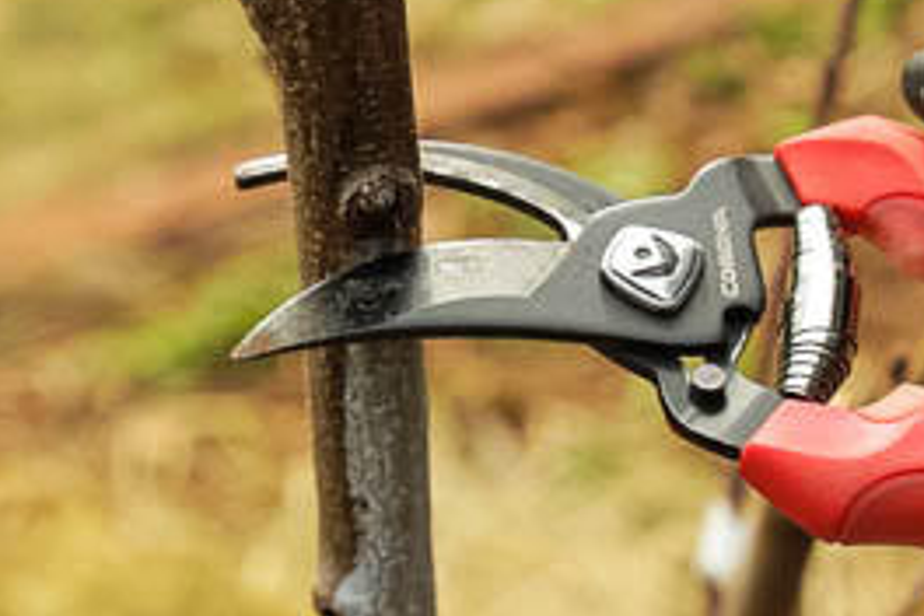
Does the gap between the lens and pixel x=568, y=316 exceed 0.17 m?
Yes.
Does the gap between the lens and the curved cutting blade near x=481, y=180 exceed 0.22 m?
Yes.
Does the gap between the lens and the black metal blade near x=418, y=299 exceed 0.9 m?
No.
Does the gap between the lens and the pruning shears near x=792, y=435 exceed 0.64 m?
No.
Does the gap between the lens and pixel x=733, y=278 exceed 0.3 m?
Yes.
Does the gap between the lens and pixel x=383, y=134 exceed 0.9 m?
No.
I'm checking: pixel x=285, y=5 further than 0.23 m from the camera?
Yes.
